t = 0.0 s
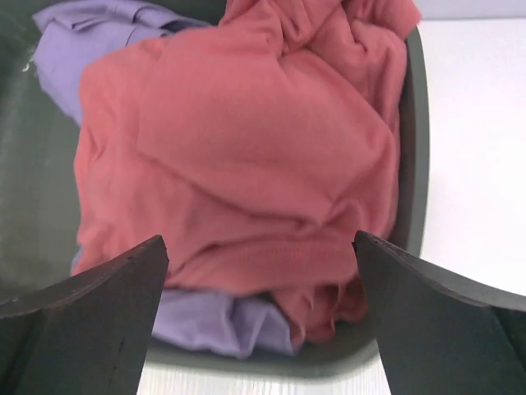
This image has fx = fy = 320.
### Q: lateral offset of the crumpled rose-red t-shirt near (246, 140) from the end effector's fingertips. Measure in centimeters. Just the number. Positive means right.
-0.8

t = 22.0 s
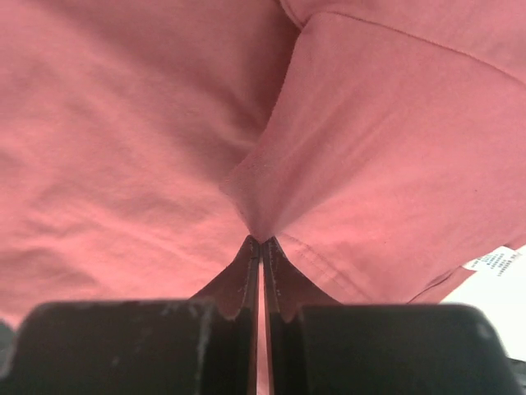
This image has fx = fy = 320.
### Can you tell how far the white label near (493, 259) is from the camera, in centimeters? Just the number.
23.9

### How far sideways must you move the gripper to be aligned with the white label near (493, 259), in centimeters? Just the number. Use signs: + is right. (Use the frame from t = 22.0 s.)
17.6

